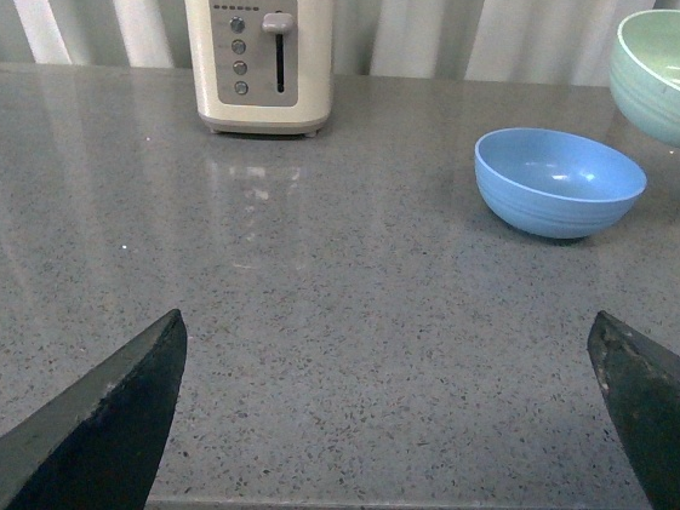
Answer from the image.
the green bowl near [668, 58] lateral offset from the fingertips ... Right by 27.3 cm
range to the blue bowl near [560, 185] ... 44.0 cm
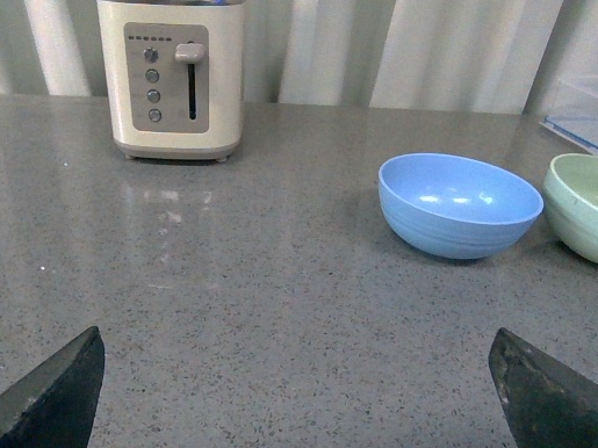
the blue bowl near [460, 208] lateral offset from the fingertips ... Right by 19.2 cm
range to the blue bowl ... 43.9 cm
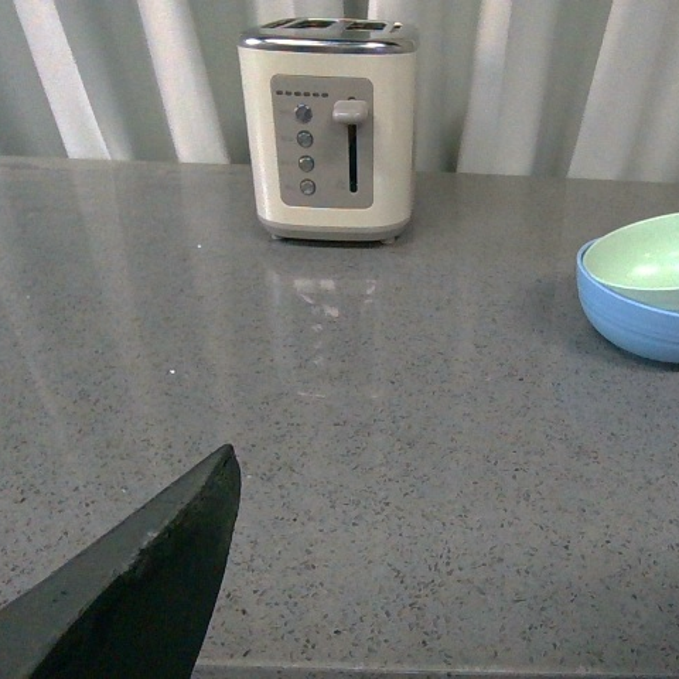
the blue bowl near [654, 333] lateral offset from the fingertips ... Right by 14.3 cm
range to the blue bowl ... 36.0 cm
